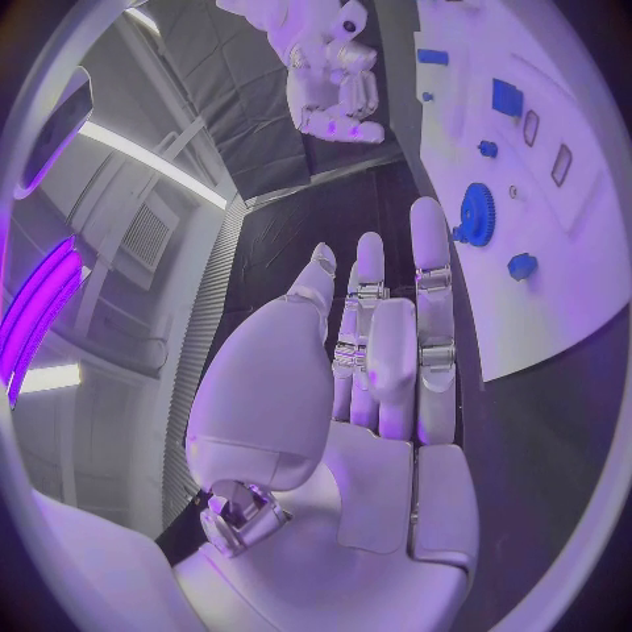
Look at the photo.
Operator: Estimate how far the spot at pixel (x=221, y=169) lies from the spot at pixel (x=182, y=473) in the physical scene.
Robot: about 116.6 in
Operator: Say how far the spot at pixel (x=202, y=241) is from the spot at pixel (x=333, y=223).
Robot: about 66.2 in
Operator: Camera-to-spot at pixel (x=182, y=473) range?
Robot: about 36.5 in
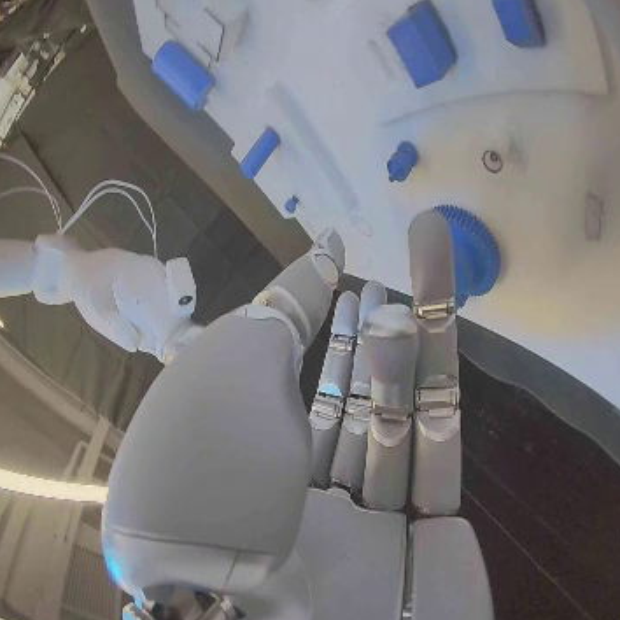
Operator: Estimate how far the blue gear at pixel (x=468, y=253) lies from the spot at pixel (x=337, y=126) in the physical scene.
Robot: about 4.3 in
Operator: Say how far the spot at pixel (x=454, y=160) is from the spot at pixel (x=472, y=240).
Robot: about 1.6 in
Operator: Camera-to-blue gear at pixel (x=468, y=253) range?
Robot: about 5.2 in
